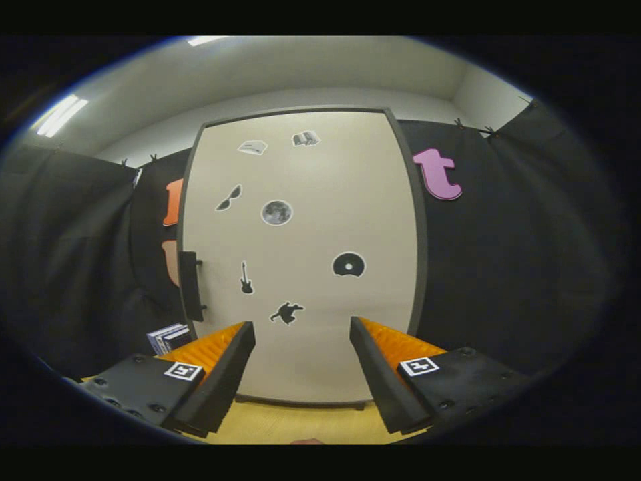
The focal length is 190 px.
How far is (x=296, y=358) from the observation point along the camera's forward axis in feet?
0.881

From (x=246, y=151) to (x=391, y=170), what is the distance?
0.263 metres

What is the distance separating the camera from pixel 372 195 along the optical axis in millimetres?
291

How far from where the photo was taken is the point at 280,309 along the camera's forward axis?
0.273m

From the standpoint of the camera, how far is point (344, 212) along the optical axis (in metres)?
0.286

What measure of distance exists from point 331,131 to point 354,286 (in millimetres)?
272

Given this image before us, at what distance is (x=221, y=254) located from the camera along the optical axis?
27.7 cm

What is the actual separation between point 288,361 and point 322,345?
0.217 ft

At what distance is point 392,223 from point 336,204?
3.79 inches

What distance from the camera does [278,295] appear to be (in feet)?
0.899

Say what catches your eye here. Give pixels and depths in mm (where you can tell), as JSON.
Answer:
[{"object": "dark cloth wall", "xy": [508, 267]}, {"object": "table", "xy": [295, 424]}, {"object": "closed cabinet door", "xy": [301, 254], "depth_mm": 279}]

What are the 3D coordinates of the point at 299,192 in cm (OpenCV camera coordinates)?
(-3.3, -7.6, 28.9)

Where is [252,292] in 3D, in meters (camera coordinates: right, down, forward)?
(-0.105, 0.083, 0.274)

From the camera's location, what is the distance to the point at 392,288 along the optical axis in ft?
0.904

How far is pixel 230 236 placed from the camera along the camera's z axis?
0.280 m
